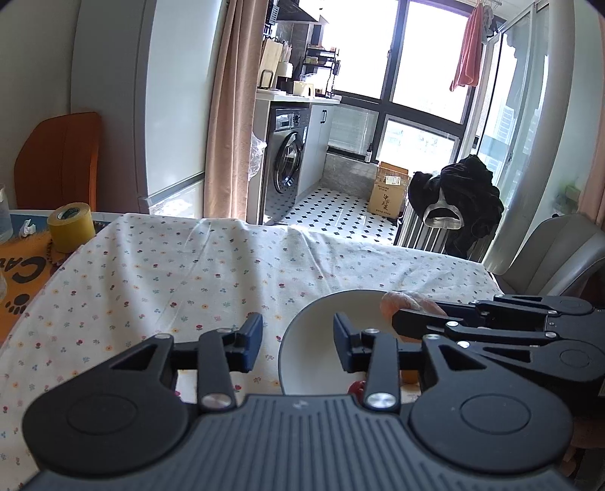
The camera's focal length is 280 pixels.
What depth does the camera see the round white ceramic bowl at x=321, y=332 at?
a) 2.2 inches b) 3.7 inches c) 10.4 inches d) 6.2 inches
-> c)
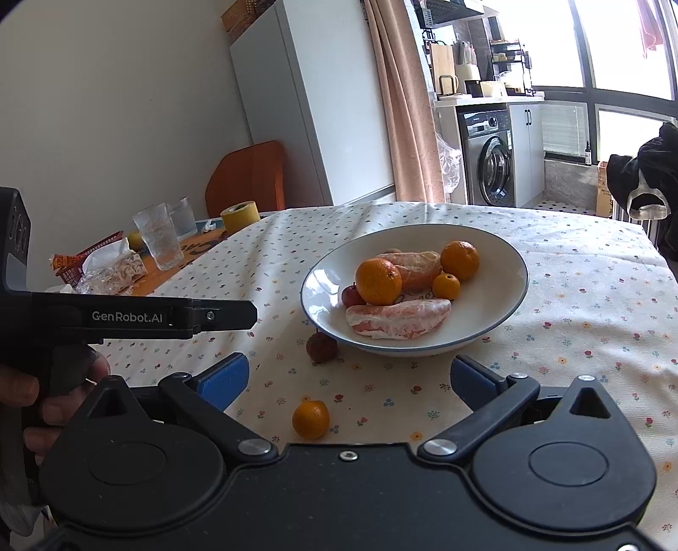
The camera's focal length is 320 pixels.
What depth does the camera see point x=262, y=229 at?
a) 43.0 inches b) 23.2 inches
-> b)
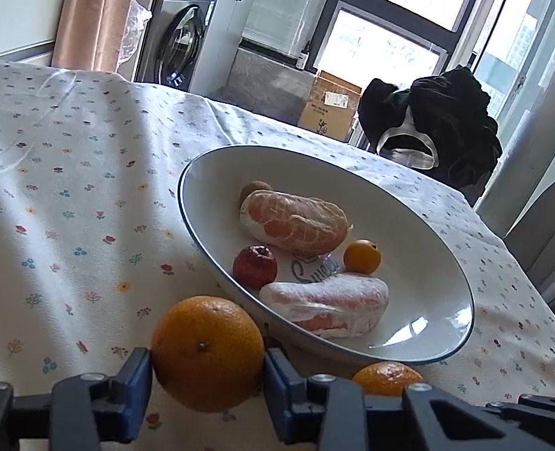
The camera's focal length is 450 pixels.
What depth does the camera see point x=116, y=14 at?
a) 44.0 inches b) 95.2 inches c) 205.8 inches
-> a)
